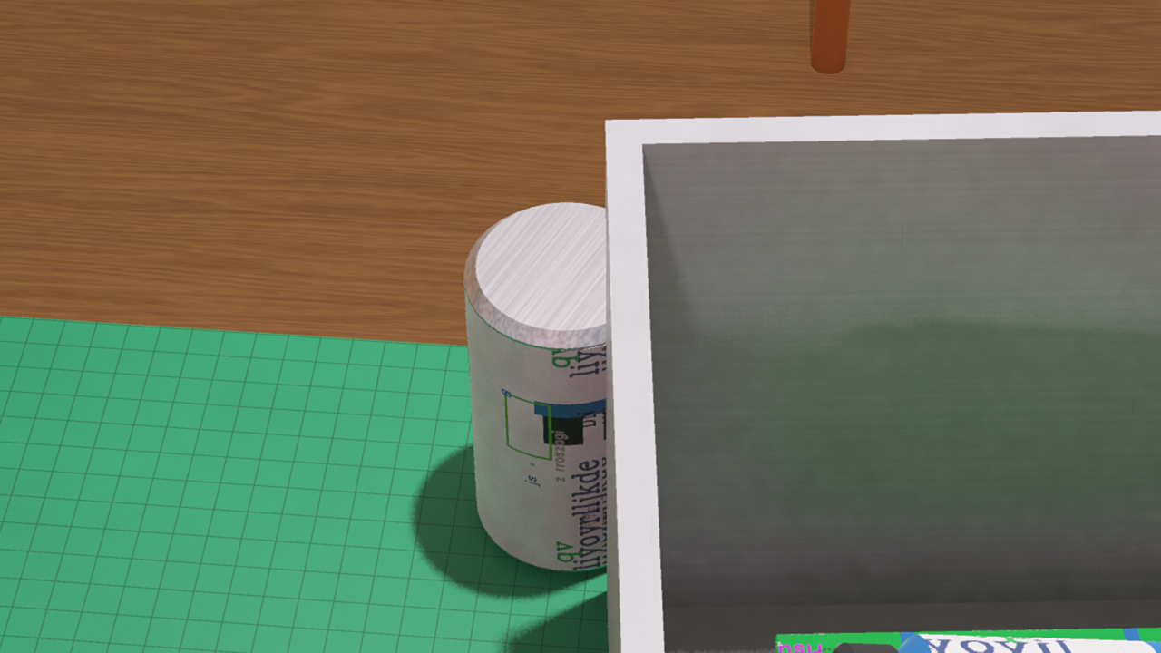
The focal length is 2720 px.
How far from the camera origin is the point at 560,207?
895mm

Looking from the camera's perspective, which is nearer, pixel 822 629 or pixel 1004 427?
pixel 1004 427

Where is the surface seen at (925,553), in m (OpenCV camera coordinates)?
(0.116, 0.076, 0.911)

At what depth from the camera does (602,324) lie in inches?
33.81

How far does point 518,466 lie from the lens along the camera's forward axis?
35.67 inches

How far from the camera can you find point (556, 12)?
87.25 inches

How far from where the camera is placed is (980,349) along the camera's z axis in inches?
32.98

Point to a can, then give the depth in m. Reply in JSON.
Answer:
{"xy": [541, 384], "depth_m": 0.871}

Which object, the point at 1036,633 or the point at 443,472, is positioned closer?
the point at 1036,633

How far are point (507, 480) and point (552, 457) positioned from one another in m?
0.026

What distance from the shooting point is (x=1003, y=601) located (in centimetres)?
93.1

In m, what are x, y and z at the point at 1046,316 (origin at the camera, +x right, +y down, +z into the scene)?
(0.142, -0.003, 0.827)

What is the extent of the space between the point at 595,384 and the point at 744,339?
0.201 ft

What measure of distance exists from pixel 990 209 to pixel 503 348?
0.167m

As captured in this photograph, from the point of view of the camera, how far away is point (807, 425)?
863 millimetres

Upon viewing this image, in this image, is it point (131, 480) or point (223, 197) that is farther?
point (223, 197)

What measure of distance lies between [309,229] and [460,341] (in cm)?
16.5

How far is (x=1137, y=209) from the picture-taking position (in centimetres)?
79.5
